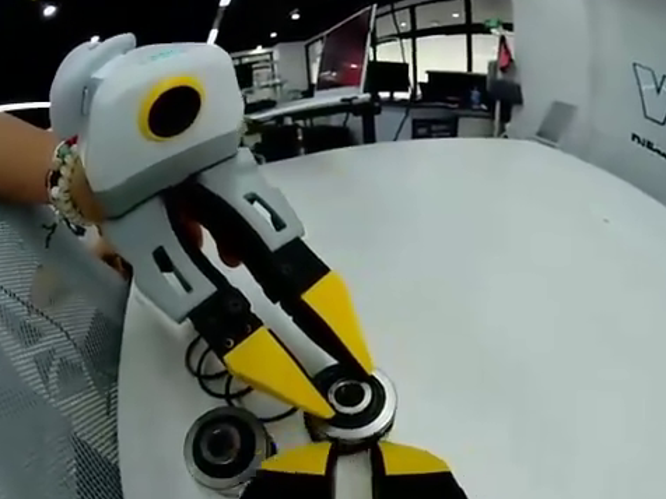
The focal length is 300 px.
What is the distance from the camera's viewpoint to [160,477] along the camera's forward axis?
0.097 m

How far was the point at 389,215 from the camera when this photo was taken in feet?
1.022

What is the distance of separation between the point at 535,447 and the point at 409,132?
78.10 inches

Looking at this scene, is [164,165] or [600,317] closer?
[164,165]

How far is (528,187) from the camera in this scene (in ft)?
1.293

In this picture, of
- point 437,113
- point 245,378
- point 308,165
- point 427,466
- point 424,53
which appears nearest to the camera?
point 427,466

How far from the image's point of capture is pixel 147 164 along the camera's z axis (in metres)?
0.098

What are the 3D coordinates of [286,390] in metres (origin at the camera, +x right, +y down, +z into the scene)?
(-0.019, 0.053, 0.103)

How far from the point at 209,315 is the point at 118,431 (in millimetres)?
115

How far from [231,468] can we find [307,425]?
0.139ft

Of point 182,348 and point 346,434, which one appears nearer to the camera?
point 346,434

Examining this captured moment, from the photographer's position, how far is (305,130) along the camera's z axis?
2.329 metres

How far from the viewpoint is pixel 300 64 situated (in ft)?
11.999

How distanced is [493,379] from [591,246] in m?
0.246

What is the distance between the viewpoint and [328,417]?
4.18 inches

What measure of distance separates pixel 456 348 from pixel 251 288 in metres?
0.155

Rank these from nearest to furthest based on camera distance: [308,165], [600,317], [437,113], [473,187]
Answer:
[600,317] → [473,187] → [308,165] → [437,113]

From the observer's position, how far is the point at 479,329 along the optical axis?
6.56 inches

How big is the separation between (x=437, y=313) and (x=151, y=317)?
218mm

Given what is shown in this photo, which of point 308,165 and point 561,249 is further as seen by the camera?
point 308,165

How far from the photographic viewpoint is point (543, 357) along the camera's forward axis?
0.459 feet

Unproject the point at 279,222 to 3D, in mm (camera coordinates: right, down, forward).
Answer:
(-26, -13, 141)

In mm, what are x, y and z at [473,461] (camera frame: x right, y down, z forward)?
(63, 94, 97)
